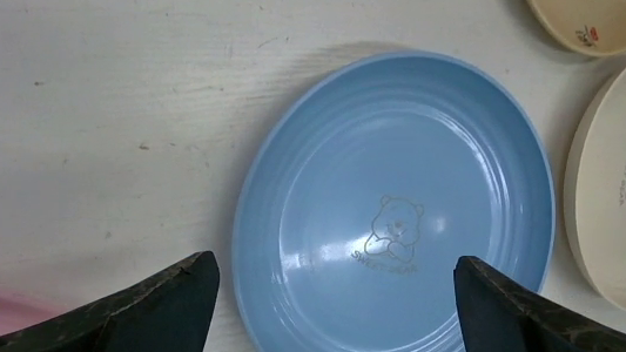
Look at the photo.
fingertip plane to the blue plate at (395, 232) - 0.079 meters
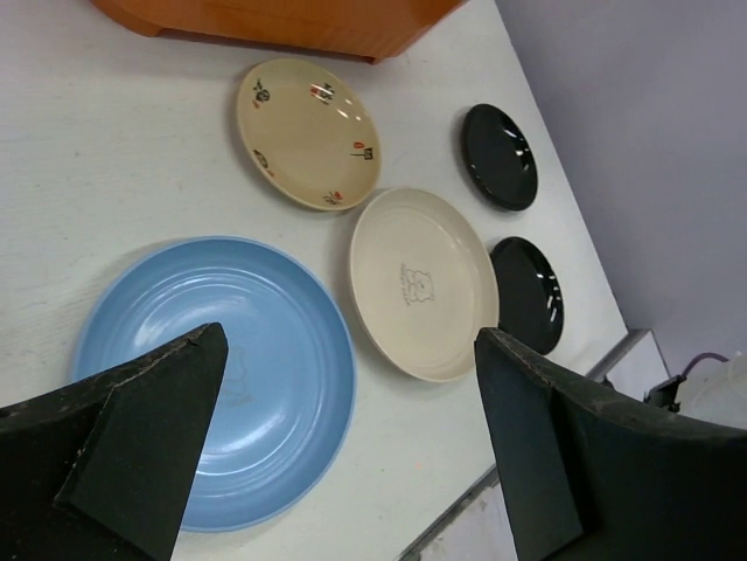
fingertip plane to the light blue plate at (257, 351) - 0.102 meters
